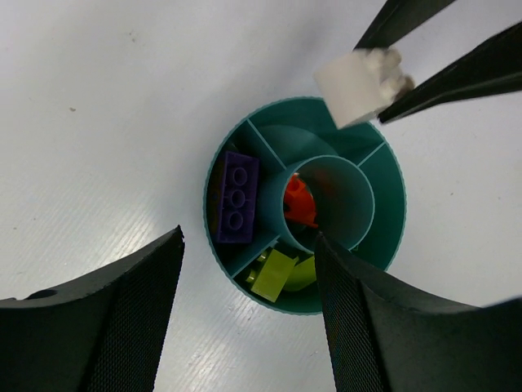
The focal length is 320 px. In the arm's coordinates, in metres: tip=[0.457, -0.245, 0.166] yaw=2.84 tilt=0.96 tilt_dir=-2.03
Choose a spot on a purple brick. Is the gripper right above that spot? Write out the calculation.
Purple brick: at (237, 196)
Spot straight below the gripper: (228, 229)
Error right in the image: about 0.007 m
Error up in the image: about 0.023 m
Image right, in the arm's axes = (cos(yaw), sin(yaw)) = (cos(2.84), sin(2.84)) = (-0.955, 0.297)
Image up, in the arm's axes = (-sin(yaw), cos(yaw)) = (-0.297, -0.955)
Move = error right * image right + error up * image up = 0.007 * (-0.955, 0.297) + 0.023 * (-0.297, -0.955) = (-0.014, -0.020) m
New position = tip + move = (0.457, -0.245) + (-0.014, -0.020) = (0.443, -0.265) m
Distance to move = sqrt((-0.014)^2 + (-0.020)^2) = 0.024 m
Lined up (within 0.02 m)? 0.024 >= 0.02, so no
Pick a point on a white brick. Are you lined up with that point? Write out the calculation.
White brick: at (363, 86)
Spot straight below the gripper: (228, 229)
Error right in the image: about 0.054 m
Error up in the image: about 0.072 m
Image right, in the arm's axes = (cos(yaw), sin(yaw)) = (cos(2.84), sin(2.84)) = (-0.955, 0.297)
Image up, in the arm's axes = (-sin(yaw), cos(yaw)) = (-0.297, -0.955)
Move = error right * image right + error up * image up = 0.054 * (-0.955, 0.297) + 0.072 * (-0.297, -0.955) = (-0.073, -0.053) m
New position = tip + move = (0.457, -0.245) + (-0.073, -0.053) = (0.384, -0.298) m
Distance to move = sqrt((-0.073)^2 + (-0.053)^2) = 0.090 m
Lined up (within 0.02 m)? 0.090 >= 0.02, so no
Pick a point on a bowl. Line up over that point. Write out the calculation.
Bowl: at (383, 155)
Spot straight below the gripper: (228, 229)
Error right in the image: about 0.114 m
Error up in the image: about 0.057 m
Image right, in the arm's axes = (cos(yaw), sin(yaw)) = (cos(2.84), sin(2.84)) = (-0.955, 0.297)
Image up, in the arm's axes = (-sin(yaw), cos(yaw)) = (-0.297, -0.955)
Move = error right * image right + error up * image up = 0.114 * (-0.955, 0.297) + 0.057 * (-0.297, -0.955) = (-0.126, -0.021) m
New position = tip + move = (0.457, -0.245) + (-0.126, -0.021) = (0.331, -0.266) m
Distance to move = sqrt((-0.126)^2 + (-0.021)^2) = 0.128 m
Lined up to begin with (within 0.02 m)? 0.128 >= 0.02, so no
